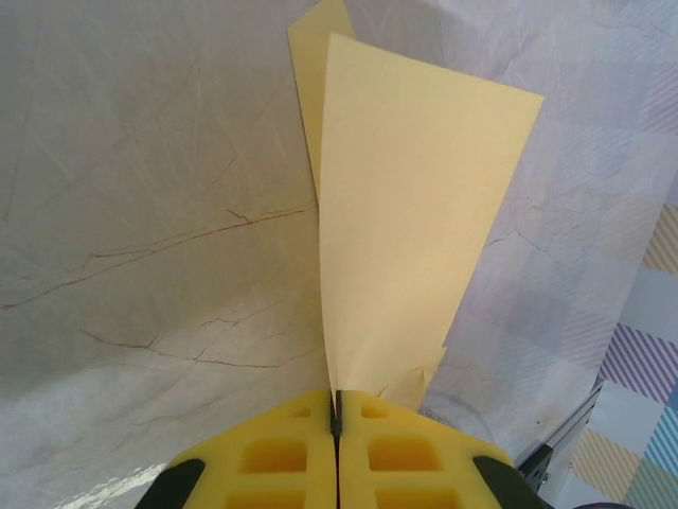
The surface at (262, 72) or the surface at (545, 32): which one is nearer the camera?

The surface at (262, 72).

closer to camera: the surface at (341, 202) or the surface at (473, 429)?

The surface at (341, 202).

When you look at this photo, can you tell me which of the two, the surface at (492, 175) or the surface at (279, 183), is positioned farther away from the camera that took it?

The surface at (492, 175).

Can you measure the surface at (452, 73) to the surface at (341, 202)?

6.4 cm.

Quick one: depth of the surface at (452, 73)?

14.6 cm.

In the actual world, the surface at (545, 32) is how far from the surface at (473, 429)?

24.3 cm.

